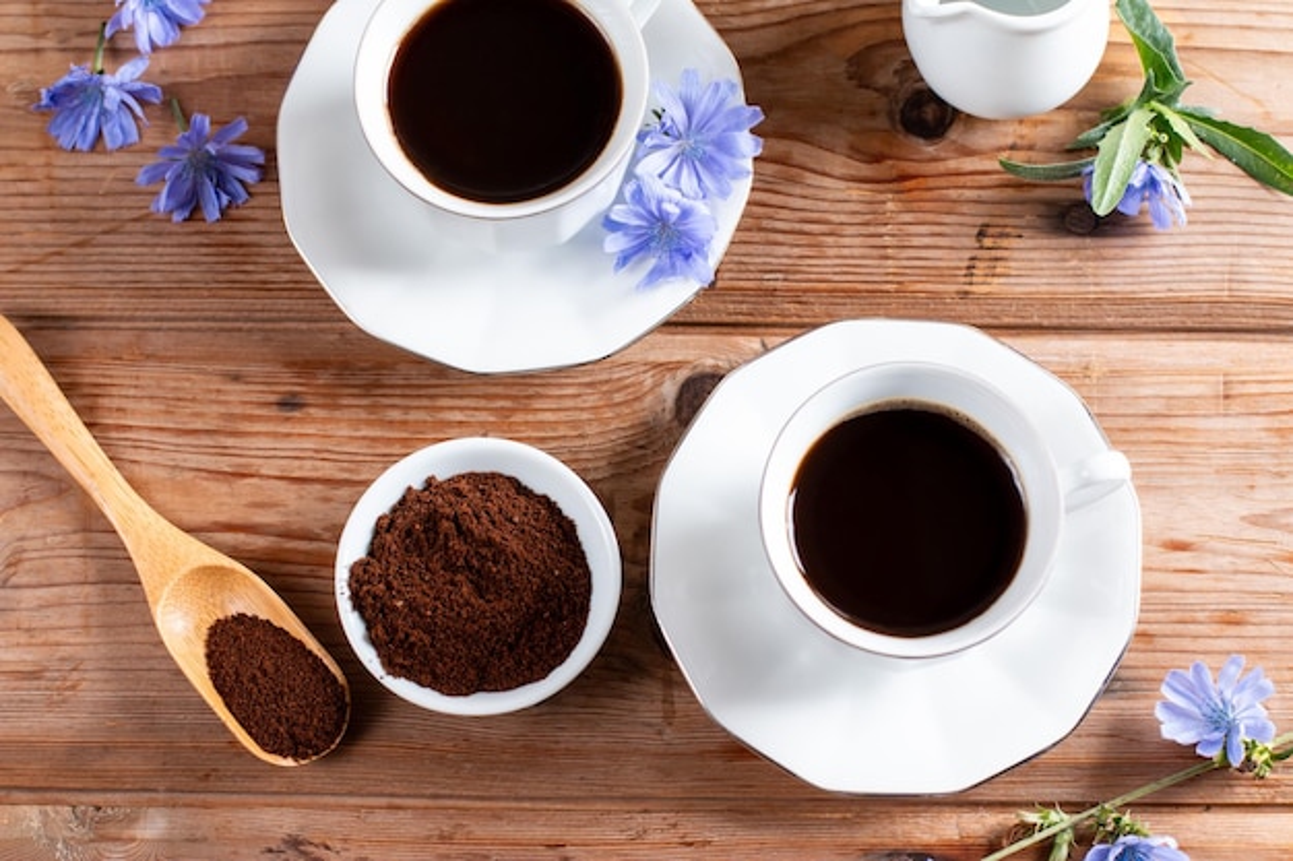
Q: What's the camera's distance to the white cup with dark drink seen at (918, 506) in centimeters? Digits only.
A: 66.6
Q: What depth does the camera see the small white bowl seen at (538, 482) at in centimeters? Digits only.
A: 70.2
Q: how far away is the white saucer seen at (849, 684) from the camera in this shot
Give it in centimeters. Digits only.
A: 67.2
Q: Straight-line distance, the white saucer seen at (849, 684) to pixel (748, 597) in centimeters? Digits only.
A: 3.9
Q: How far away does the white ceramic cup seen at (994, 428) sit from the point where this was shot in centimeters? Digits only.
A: 65.3
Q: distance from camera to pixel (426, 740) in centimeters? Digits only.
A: 71.5
